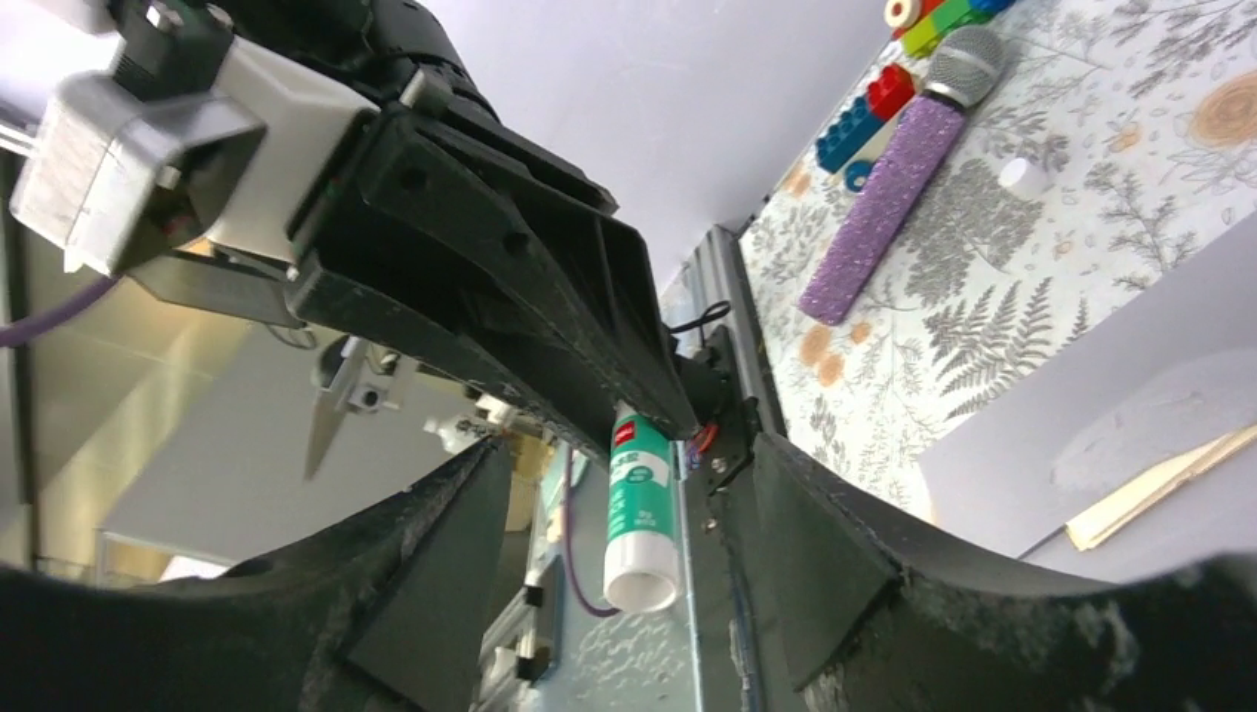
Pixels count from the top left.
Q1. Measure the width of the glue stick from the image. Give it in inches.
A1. 0.7

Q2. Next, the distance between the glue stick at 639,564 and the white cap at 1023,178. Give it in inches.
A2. 14.5

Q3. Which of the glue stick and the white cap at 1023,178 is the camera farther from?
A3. white cap

